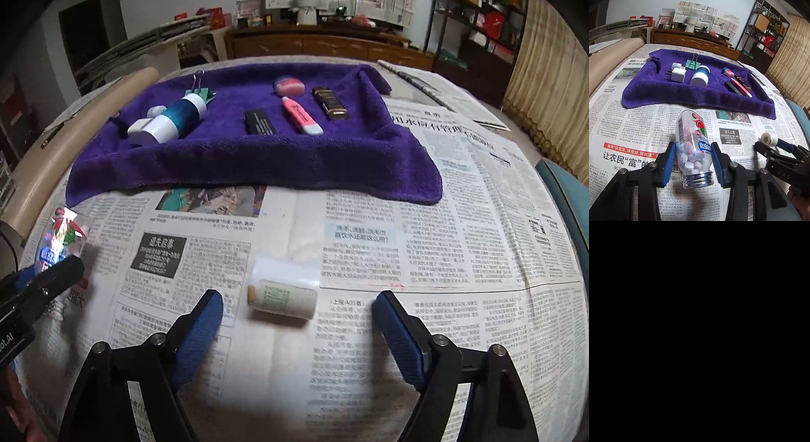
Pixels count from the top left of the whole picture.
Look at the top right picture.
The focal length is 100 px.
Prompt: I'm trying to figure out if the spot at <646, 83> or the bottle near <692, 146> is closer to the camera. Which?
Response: bottle near <692, 146>

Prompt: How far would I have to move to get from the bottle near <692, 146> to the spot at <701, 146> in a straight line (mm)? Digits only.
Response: 9

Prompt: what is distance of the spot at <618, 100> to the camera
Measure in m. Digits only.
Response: 0.152

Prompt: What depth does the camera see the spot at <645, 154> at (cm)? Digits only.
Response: 11.3

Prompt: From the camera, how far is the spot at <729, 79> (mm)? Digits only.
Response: 317

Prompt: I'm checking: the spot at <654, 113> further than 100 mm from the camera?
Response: Yes.

